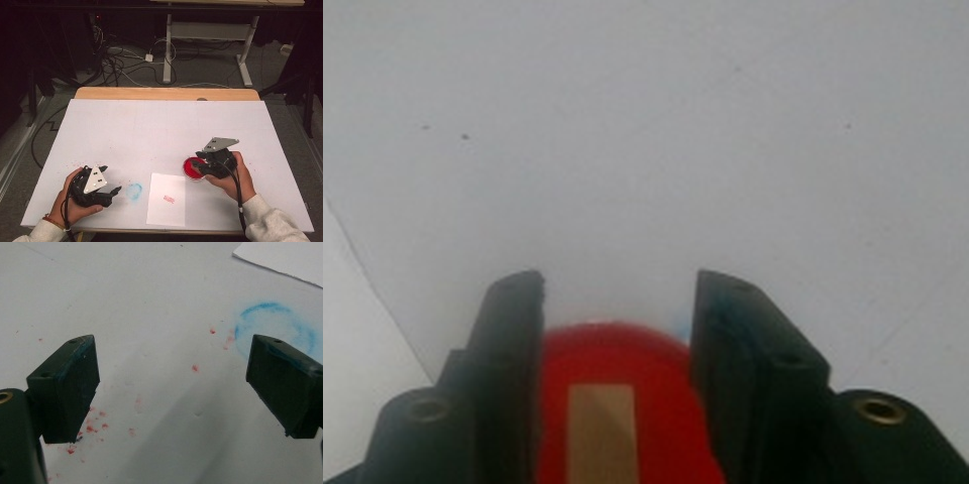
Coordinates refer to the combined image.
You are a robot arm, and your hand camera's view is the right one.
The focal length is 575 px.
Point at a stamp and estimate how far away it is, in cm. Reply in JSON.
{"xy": [603, 467], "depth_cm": 12.3}
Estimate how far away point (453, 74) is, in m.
0.24
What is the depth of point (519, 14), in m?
0.26
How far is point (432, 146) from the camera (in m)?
0.22
